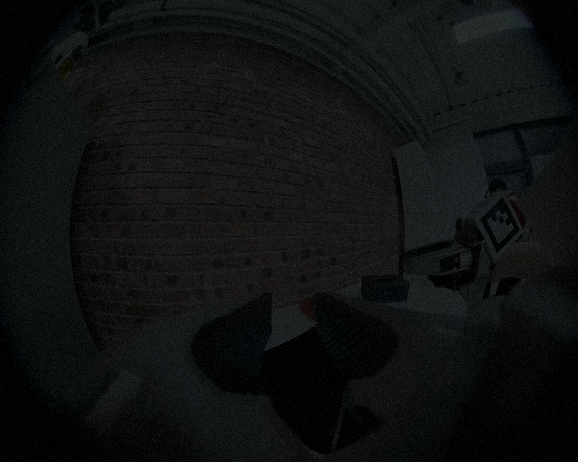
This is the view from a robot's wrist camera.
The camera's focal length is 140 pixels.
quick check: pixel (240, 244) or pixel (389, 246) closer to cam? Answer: pixel (240, 244)
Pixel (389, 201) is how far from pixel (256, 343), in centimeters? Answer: 138.8
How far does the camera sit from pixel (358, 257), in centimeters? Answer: 81.7
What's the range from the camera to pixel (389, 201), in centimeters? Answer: 106.9
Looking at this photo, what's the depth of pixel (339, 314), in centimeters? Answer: 7.0
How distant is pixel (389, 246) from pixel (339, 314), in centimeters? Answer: 129.6
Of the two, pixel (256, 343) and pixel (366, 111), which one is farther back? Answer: pixel (366, 111)
